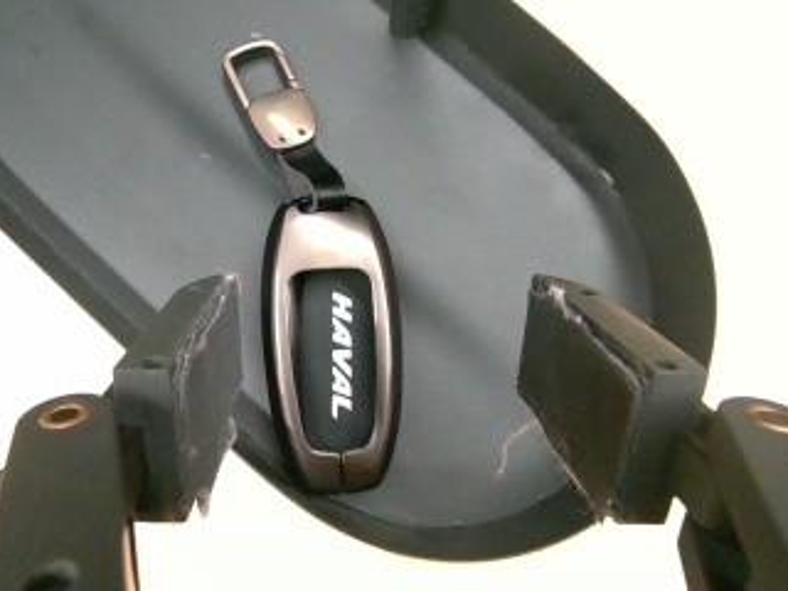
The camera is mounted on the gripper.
I need the width of the metal clip at x=279, y=112.
2.1 centimeters
Please, the length of the key fob at x=331, y=299?
8.5 centimeters
Tell me how wide the key fob at x=331, y=299 is.
4.0 centimeters
